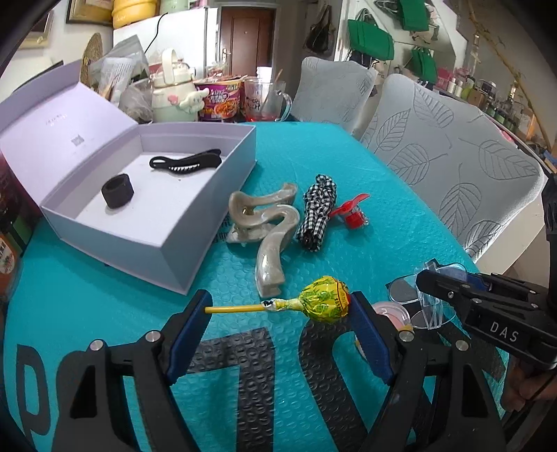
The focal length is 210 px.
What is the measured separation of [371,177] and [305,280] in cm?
20.6

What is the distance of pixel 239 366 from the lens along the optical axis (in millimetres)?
123

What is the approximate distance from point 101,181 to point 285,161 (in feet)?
0.943

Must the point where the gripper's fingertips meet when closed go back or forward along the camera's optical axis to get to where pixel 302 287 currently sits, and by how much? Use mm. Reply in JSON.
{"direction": "forward", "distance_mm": 40}

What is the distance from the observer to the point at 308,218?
194 millimetres

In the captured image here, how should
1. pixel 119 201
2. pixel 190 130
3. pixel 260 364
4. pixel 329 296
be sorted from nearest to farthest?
pixel 329 296 < pixel 260 364 < pixel 119 201 < pixel 190 130

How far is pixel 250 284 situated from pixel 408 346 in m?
0.128

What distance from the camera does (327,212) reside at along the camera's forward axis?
20.4cm

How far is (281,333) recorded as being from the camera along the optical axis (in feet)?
0.468

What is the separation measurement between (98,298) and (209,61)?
1066 mm

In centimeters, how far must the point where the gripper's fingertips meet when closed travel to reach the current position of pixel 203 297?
4.7

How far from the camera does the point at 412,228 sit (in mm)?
225

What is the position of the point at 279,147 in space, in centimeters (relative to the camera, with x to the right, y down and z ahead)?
(0.4, -14.4, 33.1)

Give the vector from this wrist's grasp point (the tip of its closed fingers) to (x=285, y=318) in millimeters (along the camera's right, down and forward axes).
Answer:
(6, 27, 20)

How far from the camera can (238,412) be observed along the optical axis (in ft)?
0.329

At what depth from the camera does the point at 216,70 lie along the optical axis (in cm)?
60.3

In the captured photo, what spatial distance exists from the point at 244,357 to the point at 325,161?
285 mm

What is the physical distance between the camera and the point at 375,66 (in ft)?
4.346

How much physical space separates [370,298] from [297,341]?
0.244 ft

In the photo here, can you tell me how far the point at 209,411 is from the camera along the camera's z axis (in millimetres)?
98

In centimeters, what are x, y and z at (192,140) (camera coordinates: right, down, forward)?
(-13.0, -14.6, 28.7)

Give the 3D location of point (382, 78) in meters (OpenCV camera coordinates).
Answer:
(1.024, -1.525, 1.476)

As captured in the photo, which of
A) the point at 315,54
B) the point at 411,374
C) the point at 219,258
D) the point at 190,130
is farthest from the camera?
the point at 315,54

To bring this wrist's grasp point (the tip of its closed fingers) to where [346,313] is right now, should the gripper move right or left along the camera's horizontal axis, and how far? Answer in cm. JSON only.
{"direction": "right", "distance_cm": 3.6}

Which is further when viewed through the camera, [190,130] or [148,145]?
[148,145]

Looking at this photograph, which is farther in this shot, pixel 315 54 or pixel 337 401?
pixel 315 54
